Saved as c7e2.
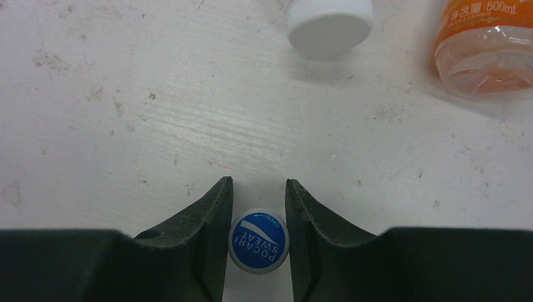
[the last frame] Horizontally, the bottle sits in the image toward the right.
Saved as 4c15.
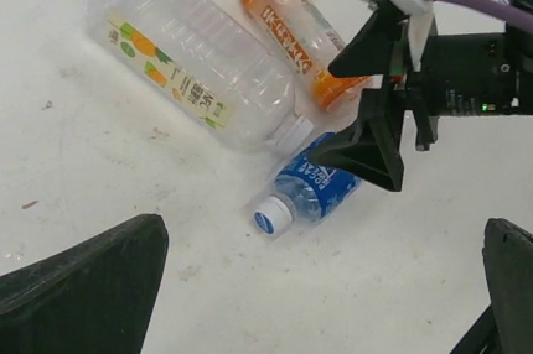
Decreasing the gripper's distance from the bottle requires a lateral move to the left.
